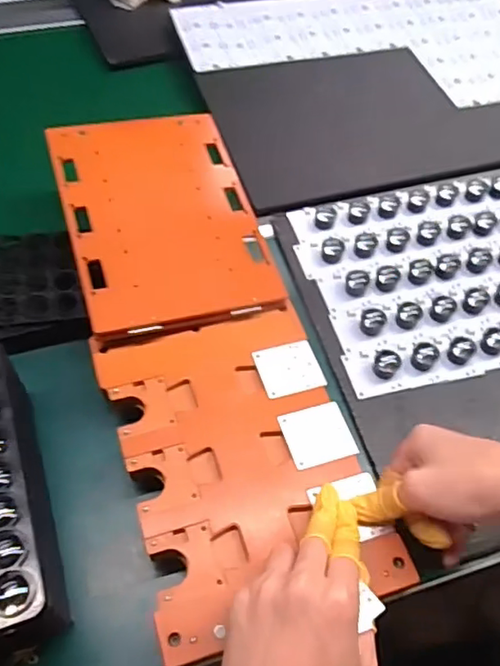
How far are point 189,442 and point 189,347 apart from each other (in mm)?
83

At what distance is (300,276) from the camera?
0.543 meters

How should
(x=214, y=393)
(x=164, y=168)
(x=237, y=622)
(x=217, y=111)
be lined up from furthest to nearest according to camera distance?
1. (x=217, y=111)
2. (x=164, y=168)
3. (x=214, y=393)
4. (x=237, y=622)

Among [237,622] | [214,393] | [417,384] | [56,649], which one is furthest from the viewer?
[417,384]

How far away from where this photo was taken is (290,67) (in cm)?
72.8

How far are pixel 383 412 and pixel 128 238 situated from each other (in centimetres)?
25.7

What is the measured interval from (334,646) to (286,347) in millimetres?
231

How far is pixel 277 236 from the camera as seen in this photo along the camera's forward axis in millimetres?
574

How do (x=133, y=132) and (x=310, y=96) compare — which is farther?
(x=310, y=96)

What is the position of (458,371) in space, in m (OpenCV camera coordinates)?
(0.178, 0.033, 0.490)

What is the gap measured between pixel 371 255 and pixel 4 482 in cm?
38.4

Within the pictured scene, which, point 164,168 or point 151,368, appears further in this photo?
point 164,168

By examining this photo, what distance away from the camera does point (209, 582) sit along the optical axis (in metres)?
0.354

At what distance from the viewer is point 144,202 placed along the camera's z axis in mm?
515

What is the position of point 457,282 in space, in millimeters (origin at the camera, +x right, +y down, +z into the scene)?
(196, -46, 547)

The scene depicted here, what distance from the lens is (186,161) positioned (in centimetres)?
54.8

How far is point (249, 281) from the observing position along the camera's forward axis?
478 mm

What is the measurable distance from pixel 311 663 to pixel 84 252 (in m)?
0.344

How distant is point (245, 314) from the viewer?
475mm

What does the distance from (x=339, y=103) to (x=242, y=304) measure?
375mm

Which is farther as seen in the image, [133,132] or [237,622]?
[133,132]

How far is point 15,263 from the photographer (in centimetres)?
49.8

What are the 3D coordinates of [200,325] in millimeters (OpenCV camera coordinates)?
(-41, -6, 463)
